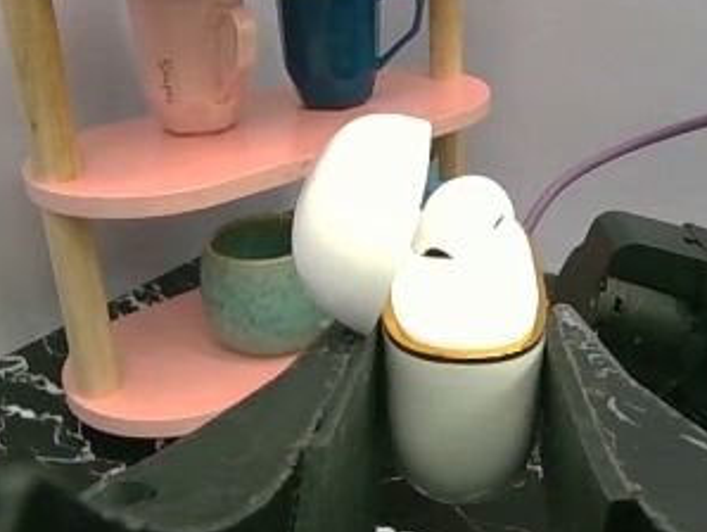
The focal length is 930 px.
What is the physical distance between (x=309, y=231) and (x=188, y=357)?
62.5cm

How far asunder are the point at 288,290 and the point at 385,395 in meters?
0.574

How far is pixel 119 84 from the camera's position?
84.8 centimetres

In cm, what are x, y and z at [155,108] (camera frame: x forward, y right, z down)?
(71.0, -14.6, -11.9)

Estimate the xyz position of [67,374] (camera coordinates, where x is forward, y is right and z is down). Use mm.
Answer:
(725, -210, 79)

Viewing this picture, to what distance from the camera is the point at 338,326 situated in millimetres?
134

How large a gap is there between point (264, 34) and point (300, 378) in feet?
2.890

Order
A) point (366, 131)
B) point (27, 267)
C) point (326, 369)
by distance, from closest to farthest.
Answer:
point (326, 369), point (366, 131), point (27, 267)

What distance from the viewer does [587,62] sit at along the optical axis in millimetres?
869

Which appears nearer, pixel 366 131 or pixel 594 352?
pixel 594 352

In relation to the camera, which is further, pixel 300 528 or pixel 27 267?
pixel 27 267

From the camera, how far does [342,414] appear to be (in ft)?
0.324

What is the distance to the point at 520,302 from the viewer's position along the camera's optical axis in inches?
4.86

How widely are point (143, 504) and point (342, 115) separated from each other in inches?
27.25

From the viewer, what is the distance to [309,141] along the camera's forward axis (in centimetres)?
69.3

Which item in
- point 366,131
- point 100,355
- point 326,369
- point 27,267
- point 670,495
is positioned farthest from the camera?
point 27,267

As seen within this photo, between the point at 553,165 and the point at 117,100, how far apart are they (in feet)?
1.394

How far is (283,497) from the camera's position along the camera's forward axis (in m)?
0.075

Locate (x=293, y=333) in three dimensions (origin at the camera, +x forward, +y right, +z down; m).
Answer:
(0.724, -0.044, 0.051)

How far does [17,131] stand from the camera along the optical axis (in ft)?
2.577

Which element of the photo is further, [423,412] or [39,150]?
[39,150]

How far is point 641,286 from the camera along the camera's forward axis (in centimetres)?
37.8

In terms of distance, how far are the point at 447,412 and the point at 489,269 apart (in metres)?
0.020
